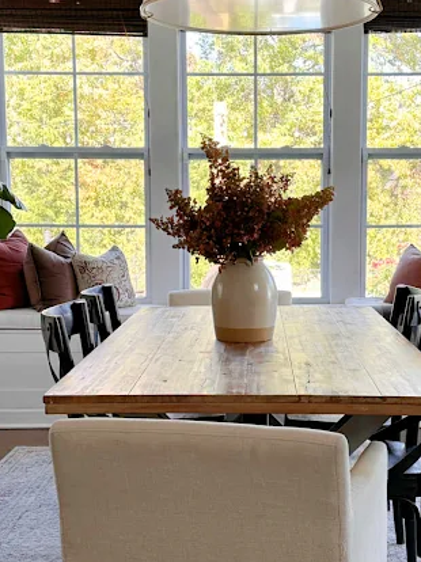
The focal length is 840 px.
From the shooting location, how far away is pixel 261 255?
2.69 metres

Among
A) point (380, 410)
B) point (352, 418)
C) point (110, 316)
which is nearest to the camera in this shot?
point (380, 410)

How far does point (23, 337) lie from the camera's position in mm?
4848

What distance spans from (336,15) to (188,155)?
2540 millimetres

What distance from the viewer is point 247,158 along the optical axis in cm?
527

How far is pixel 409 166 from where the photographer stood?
525 cm

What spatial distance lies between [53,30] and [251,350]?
3289 mm

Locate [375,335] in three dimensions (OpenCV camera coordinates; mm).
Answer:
(579, 193, 2933)

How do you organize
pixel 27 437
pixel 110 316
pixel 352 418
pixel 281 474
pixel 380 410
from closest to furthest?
pixel 281 474
pixel 380 410
pixel 352 418
pixel 110 316
pixel 27 437

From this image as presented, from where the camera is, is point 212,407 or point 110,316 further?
point 110,316

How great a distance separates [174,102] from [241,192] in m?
2.78

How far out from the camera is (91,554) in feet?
5.14

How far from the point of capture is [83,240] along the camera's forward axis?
5.38 meters

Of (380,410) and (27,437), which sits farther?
(27,437)

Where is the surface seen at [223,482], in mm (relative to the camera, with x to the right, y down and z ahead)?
(22, 351, 1460)

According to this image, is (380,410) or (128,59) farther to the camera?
(128,59)

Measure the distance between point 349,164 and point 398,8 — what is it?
0.96 m

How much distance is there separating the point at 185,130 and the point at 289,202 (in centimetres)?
282

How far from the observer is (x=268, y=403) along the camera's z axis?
2.02 m

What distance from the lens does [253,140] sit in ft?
17.3

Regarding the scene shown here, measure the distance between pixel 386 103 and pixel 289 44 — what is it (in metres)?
0.69

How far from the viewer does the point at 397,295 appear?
354cm

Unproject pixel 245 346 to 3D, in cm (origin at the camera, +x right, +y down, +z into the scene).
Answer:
(11, 21, 269)
